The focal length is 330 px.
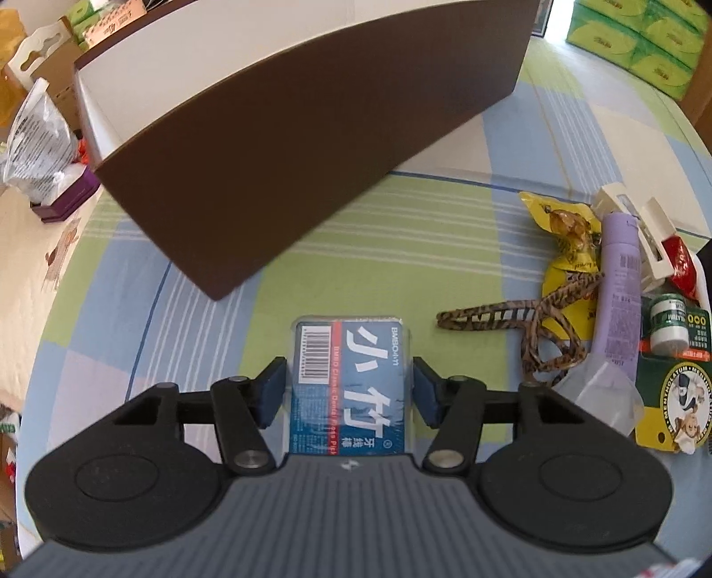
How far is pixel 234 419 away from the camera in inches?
2.95

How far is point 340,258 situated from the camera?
20.0 cm

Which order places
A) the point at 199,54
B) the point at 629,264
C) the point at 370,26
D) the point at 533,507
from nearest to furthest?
the point at 533,507, the point at 370,26, the point at 629,264, the point at 199,54

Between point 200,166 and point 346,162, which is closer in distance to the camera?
point 200,166

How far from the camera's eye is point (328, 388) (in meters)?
0.124

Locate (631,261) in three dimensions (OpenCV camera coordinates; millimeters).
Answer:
(174, -13, 150)

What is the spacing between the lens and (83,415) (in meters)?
0.156

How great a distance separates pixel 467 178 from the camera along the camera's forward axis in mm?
223

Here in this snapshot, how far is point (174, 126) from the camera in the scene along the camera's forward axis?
0.311 ft

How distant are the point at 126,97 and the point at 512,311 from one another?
37.9 cm

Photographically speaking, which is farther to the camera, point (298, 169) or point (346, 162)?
point (346, 162)

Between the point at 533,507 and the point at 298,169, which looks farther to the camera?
the point at 298,169

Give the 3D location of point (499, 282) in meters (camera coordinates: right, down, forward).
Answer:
(0.091, 0.000, 0.187)

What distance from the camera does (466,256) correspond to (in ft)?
0.645

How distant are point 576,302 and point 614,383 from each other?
58mm

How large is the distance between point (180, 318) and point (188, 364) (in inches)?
1.21

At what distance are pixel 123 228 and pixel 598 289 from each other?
1.143 feet

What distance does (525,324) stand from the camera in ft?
0.552

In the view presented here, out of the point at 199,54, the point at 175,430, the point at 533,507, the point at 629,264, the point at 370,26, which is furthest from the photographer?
the point at 199,54

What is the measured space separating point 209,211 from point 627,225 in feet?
0.791

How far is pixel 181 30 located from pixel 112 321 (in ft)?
0.912

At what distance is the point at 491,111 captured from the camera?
0.847 ft

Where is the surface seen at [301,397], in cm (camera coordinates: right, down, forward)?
(-1.9, 4.5, 12.3)
